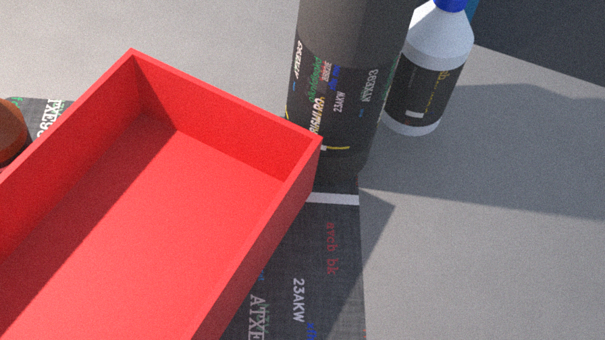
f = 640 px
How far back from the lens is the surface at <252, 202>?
around 23.2 inches
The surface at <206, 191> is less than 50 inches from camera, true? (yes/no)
yes
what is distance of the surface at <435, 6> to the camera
around 22.0 inches
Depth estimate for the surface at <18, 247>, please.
around 21.2 inches
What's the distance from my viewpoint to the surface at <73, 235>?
around 21.7 inches
